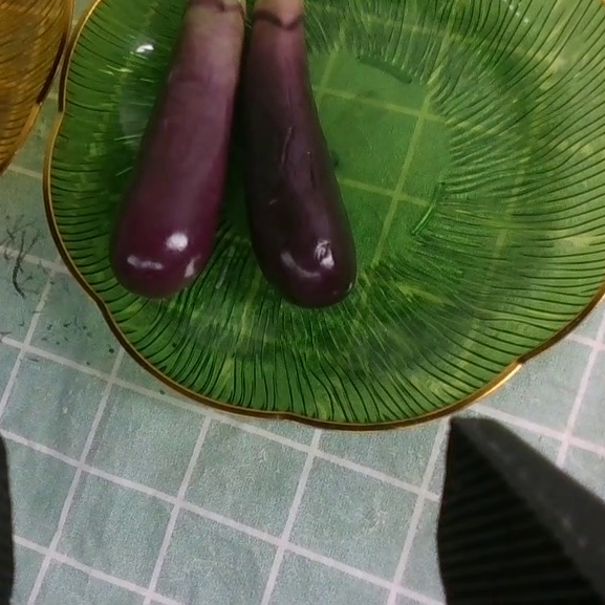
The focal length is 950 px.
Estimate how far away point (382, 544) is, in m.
0.394
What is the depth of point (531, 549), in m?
0.089
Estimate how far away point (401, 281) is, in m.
0.416
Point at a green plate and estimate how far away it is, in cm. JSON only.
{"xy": [475, 63], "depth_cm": 43.0}
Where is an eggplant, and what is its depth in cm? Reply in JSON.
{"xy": [163, 241], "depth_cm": 39.7}
